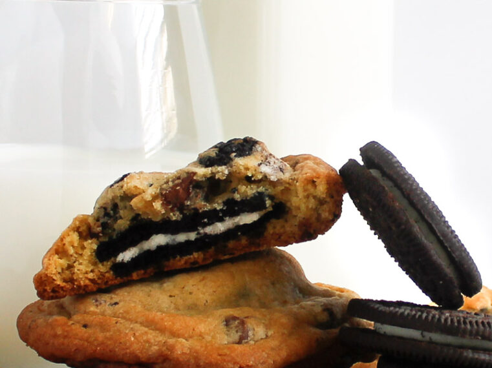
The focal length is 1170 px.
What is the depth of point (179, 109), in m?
0.376
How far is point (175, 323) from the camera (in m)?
0.279
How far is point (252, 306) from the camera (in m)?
0.293
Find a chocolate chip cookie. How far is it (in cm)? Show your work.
Pixel: (200, 325)
Edge pixels: (20, 330), (348, 320)
Apparent span = √((348 − 20)² + (330 − 320)²) = 328 px
Physical span ≈ 8.0 cm
Depth = focal length × physical span / apparent span = 1170 × 8.0 / 328 = 28.5 cm
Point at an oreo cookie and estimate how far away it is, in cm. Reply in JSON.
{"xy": [439, 336], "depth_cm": 27.0}
